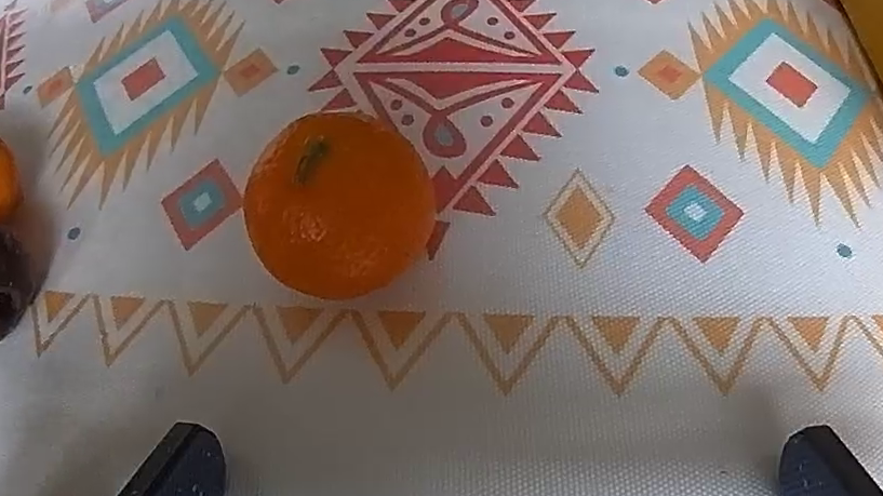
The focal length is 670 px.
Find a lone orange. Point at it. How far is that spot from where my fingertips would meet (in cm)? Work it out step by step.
Where the fingertips would meet: pixel (507, 422), depth ~ 12.9 cm
Lone orange: pixel (340, 208), depth ~ 10.9 cm
Ahead = object depth - fingertip depth = 10.9 - 12.9 = -2.0 cm
Right of the fingertips ~ -2.8 cm
Down from the fingertips ~ -4.2 cm
Total distance = sqrt(ahead**2 + right**2 + down**2) = sqrt((-2.0)**2 + (-2.8)**2 + (-4.2)**2) = 5.4 cm
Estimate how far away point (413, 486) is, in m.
0.111
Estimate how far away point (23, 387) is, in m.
0.118
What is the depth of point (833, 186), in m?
0.147
